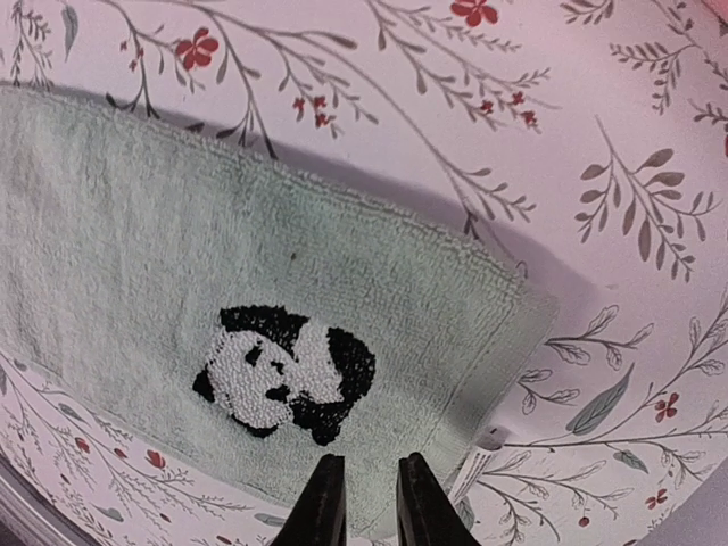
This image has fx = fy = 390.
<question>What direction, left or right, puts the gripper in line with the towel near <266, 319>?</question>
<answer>Left</answer>
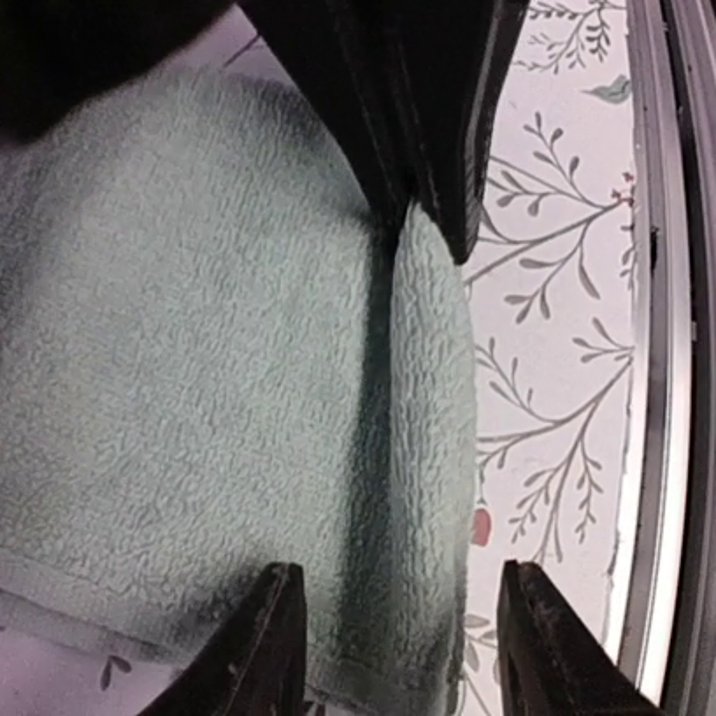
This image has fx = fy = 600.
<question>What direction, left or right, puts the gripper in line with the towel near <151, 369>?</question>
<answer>Left</answer>
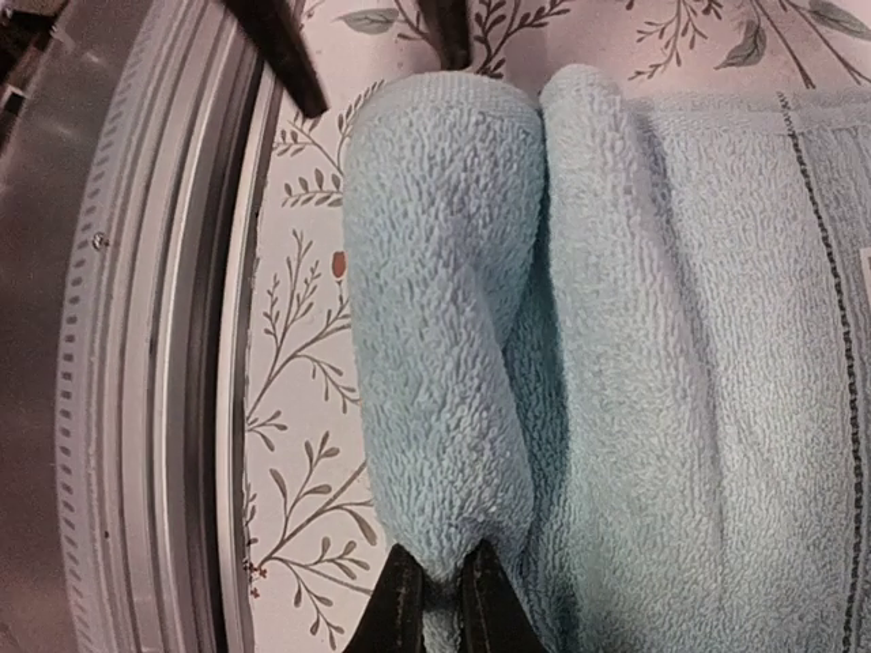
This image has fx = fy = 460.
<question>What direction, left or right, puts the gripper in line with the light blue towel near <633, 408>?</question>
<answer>Right</answer>
